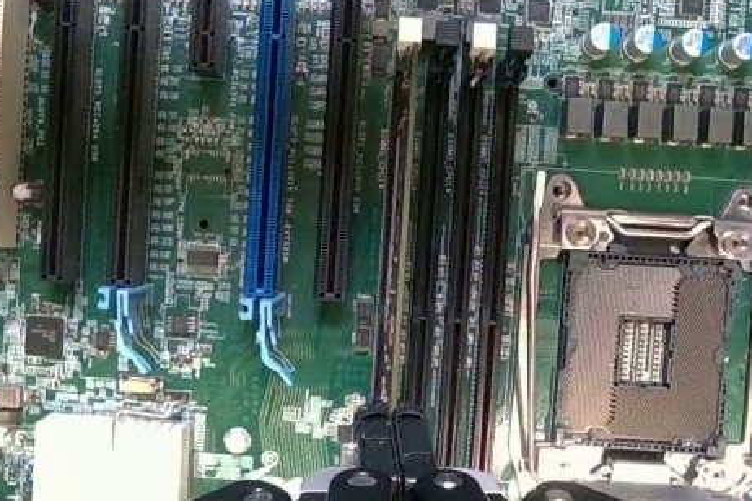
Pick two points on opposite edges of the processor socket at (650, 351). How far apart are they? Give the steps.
True span ≈ 7.9 cm
Endpoints: (647, 475), (654, 213)
Span in pixels = √((654 − 647)² + (475 − 213)²) = 262 px
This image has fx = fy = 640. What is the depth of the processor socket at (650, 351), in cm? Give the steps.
Distance from the camera = focal length × true span ÷ span in pixels = 640 × 7.9 ÷ 262 = 19.3 cm
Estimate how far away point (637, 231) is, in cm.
18.9
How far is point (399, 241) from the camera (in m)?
0.19
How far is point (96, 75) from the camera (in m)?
0.19
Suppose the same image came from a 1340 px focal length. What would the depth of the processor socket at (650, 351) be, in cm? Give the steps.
Distance from the camera = focal length × true span ÷ span in pixels = 1340 × 7.9 ÷ 262 = 40.4 cm
